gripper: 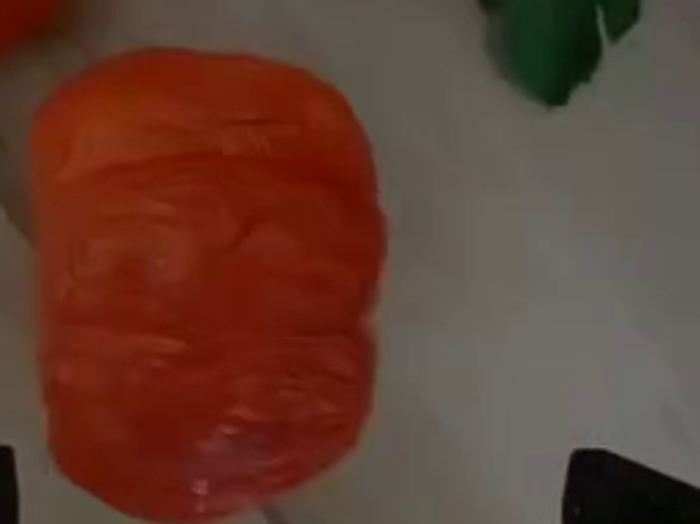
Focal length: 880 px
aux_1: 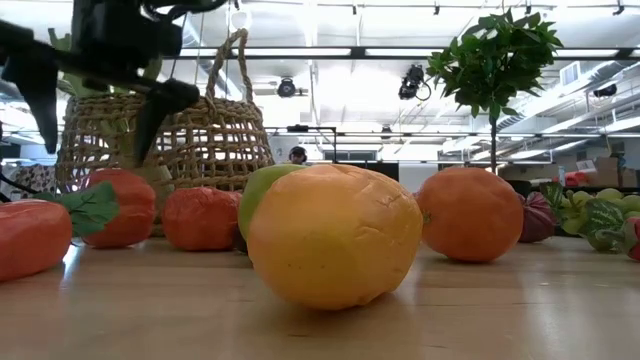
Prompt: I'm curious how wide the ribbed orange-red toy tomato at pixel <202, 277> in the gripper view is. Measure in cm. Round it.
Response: 5 centimetres

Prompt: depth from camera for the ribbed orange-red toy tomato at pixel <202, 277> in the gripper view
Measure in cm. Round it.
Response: 12 centimetres

